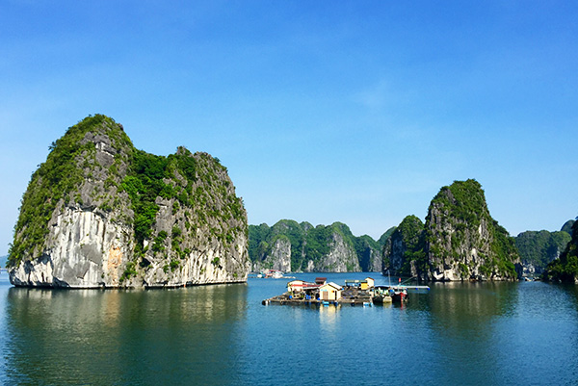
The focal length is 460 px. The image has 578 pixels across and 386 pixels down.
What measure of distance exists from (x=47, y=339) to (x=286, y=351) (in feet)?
80.7

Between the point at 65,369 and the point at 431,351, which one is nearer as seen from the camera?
the point at 65,369

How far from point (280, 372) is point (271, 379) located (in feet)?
7.29

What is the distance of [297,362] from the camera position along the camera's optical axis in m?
40.4

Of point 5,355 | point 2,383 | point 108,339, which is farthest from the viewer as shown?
point 108,339

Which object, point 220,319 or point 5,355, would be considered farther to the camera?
point 220,319

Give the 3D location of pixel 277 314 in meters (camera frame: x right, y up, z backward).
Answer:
(-1.75, -19.20, -72.25)

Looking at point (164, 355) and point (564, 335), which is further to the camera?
point (564, 335)

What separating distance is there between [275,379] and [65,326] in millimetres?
31352

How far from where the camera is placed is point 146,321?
5894 cm

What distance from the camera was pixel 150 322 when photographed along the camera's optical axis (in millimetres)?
57625

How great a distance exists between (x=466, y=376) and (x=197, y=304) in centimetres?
5287

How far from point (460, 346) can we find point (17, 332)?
4766cm

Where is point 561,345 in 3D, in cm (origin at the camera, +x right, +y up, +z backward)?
(2868, -1604, -4812)

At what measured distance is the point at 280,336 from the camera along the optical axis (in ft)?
172

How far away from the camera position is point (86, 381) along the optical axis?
110ft

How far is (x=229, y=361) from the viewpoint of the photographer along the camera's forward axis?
132ft

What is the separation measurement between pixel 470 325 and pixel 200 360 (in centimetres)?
3707

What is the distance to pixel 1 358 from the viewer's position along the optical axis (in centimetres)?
3909

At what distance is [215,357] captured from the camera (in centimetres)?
4131

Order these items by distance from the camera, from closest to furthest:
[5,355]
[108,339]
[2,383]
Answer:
[2,383] < [5,355] < [108,339]

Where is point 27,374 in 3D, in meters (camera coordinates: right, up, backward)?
(-19.88, -13.84, -34.72)

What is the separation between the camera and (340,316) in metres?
70.2
